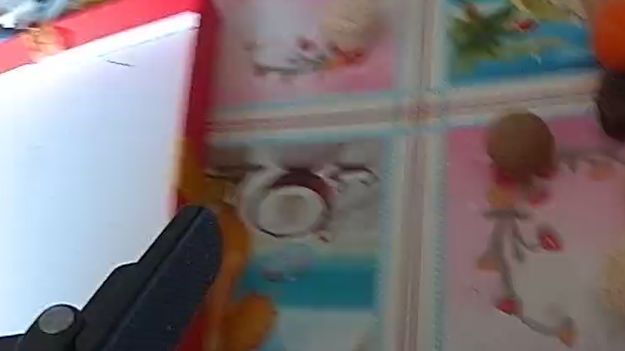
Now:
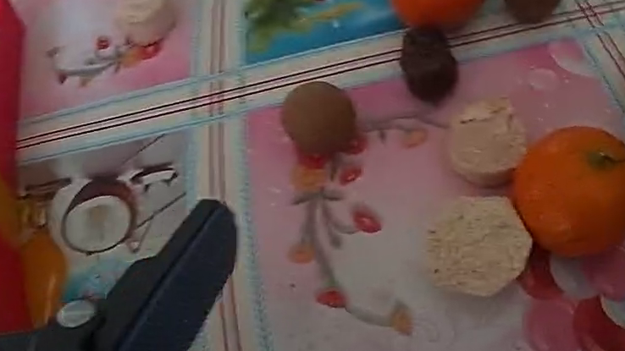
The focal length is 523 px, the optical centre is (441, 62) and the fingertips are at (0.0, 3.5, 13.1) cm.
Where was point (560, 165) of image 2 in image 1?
out of view
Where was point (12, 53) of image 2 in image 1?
[209, 43]
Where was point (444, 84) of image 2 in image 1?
out of view
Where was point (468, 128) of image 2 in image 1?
out of view
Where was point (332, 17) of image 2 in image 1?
[533, 50]
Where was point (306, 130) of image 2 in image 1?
[509, 155]
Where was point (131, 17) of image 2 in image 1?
[339, 26]
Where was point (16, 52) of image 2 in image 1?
[212, 41]
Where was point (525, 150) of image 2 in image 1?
out of view
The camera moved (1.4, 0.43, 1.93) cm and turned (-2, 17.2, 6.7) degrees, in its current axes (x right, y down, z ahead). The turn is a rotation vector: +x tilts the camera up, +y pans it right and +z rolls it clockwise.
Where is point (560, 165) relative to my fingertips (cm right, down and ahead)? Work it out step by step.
Same point in image 1: out of view, so can't triangulate
Estimated depth ≈ 12.4 cm
Right of the camera = (x - centre x) * depth / focal length = (560 - 441) * 12.4 / 523 = 2.8 cm
Down from the camera = (y - centre y) * depth / focal length = (165 - 62) * 12.4 / 523 = 2.4 cm
From the fingertips = (right, down, depth) - fingertips = (2.8, 2.4, 12.4) - (0.0, 3.5, 13.1) = (2.8, -1.1, -0.7) cm
Is that point where the fingertips would close? maybe
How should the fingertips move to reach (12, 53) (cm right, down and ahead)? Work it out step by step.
Same point in image 1: (209, 43)
Lens distortion: too large to triangulate
Estimated depth ≈ 17.6 cm
Right of the camera ≈ -19.3 cm
Down from the camera ≈ -0.4 cm
From the fingertips = (right, down, depth) - fingertips = (-19.3, -0.4, 17.6) - (0.0, 3.5, 13.1) = (-19.3, -3.9, 4.5) cm
Is that point where the fingertips would close? no
